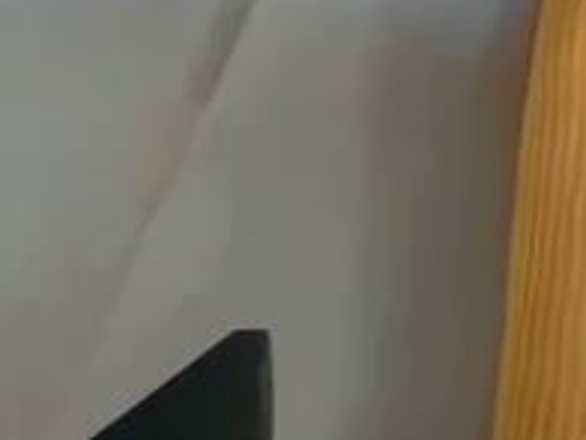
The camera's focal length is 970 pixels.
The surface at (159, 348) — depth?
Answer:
The depth is 15.5 centimeters.
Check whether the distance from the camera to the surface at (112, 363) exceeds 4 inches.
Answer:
yep
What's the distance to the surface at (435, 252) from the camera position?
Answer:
About 15.9 centimeters from the camera.
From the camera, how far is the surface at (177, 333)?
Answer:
15.6 centimeters or so.
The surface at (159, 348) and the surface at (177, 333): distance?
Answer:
Around 0.4 centimeters, point to point.
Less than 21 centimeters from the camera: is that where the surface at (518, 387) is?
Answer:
yep
